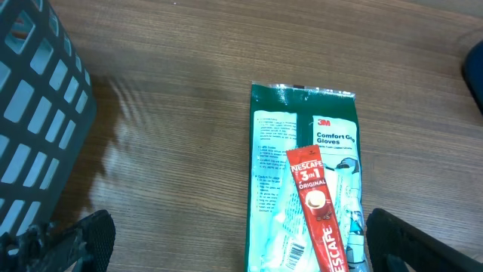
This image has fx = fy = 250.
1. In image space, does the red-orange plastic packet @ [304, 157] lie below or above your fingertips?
Above.
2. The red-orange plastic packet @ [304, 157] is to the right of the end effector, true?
Yes.
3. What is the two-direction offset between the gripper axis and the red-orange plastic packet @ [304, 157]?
Right: 6.1 centimetres, then down: 5.1 centimetres.
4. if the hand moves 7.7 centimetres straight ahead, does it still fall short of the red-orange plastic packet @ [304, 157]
Yes.
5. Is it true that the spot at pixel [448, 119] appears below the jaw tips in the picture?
No.
